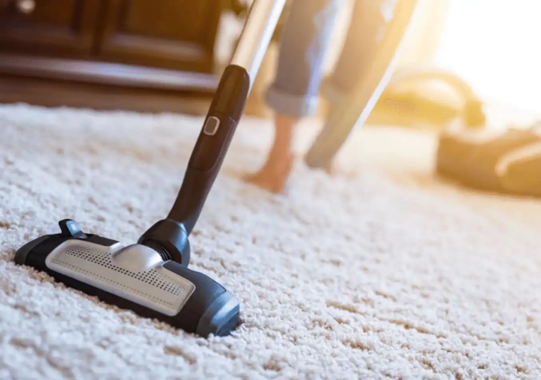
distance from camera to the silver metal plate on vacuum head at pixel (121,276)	105.4 cm
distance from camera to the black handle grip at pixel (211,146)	117.0 cm
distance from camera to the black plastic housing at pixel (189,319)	103.1 cm
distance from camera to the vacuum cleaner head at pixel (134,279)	105.1 cm
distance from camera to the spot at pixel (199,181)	117.1 cm
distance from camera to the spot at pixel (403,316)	122.5 cm
